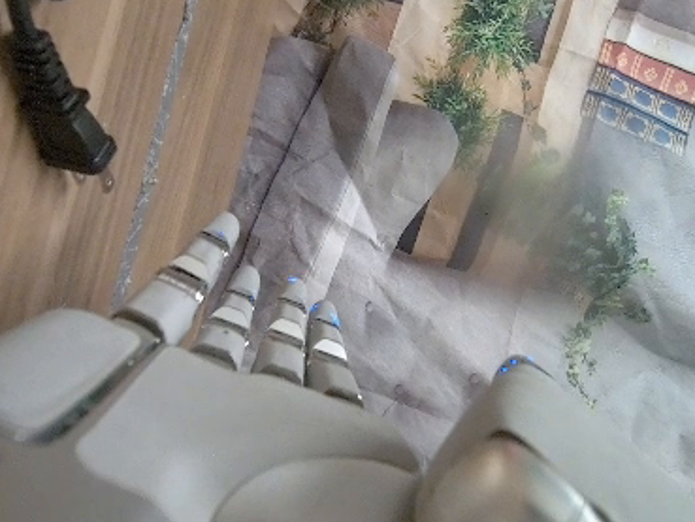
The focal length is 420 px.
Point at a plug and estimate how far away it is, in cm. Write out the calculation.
Pixel: (74, 142)
Edges: (26, 119), (83, 89)
Size in the image = √((83 - 26)² + (119 - 89)²) = 64 px
Physical size ≈ 2.3 cm
Depth = focal length × physical size / size in the image = 420 × 2.3 / 64 = 15.1 cm
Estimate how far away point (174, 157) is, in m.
0.303
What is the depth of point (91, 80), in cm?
18.5
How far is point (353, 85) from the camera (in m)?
0.532
